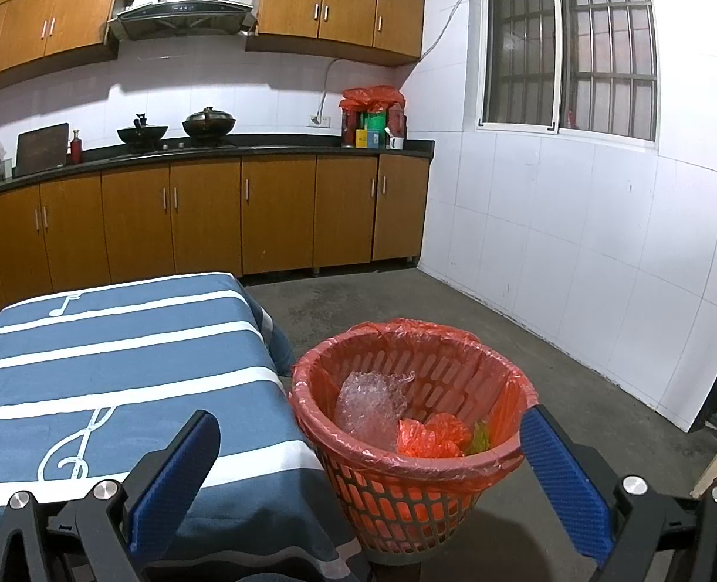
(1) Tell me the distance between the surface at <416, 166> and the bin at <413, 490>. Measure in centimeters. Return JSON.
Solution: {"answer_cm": 210}
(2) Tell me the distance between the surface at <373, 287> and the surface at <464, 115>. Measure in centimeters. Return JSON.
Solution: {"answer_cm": 113}
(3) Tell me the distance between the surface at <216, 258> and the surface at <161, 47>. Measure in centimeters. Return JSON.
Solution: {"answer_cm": 147}
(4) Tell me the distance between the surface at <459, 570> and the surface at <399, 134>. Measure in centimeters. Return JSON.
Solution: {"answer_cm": 238}
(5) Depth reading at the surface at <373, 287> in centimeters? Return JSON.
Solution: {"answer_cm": 205}
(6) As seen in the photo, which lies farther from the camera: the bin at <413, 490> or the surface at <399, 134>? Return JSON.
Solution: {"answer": "surface at <399, 134>"}
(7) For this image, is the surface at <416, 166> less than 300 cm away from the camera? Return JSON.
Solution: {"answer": true}
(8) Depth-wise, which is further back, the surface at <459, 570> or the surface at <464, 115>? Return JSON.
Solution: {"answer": "surface at <464, 115>"}
